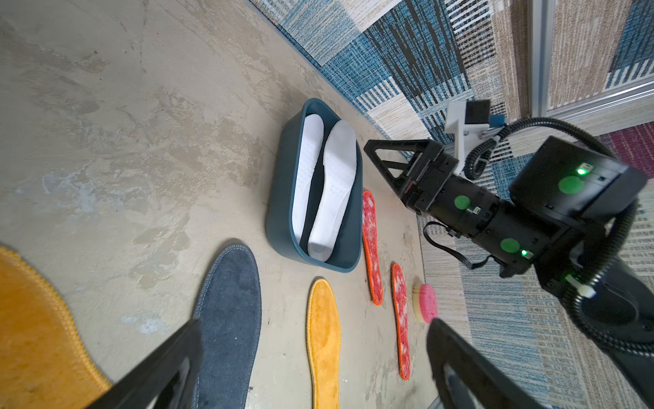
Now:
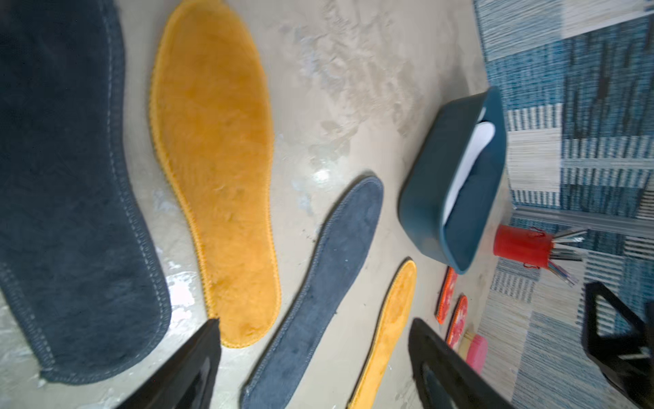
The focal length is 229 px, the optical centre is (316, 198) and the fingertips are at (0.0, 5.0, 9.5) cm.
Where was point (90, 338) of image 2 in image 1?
out of view
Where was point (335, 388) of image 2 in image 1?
out of view
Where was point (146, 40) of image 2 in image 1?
out of view
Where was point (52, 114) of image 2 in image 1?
out of view
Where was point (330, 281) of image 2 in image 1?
[223, 371]
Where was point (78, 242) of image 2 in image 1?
out of view
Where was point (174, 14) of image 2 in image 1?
out of view
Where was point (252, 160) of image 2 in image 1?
[37, 347]
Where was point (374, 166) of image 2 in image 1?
[230, 232]
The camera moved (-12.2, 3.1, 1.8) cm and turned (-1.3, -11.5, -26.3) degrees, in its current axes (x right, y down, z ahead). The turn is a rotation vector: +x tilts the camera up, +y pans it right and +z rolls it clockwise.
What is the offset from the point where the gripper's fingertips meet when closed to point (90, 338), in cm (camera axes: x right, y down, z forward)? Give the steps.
In image 1: out of view, so can't triangulate
Estimated depth ≈ 12.7 cm
Right of the camera ≈ -12.6 cm
Down from the camera ≈ 7.3 cm
Offset = (right, down, depth) − fingertips = (-12.6, 7.3, 12.7) − (0.0, 5.0, 9.5) = (-12.6, 2.3, 3.2) cm
If I closed now, would that point be between the fingertips? no
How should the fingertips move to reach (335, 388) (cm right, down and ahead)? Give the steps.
In image 1: out of view, so can't triangulate
Estimated depth ≈ 27.9 cm
Right of the camera ≈ 2.3 cm
Down from the camera ≈ 21.8 cm
Offset = (right, down, depth) − fingertips = (2.3, 21.8, 27.9) − (0.0, 5.0, 9.5) = (2.3, 16.8, 18.4) cm
If I closed now, would that point be between the fingertips? no
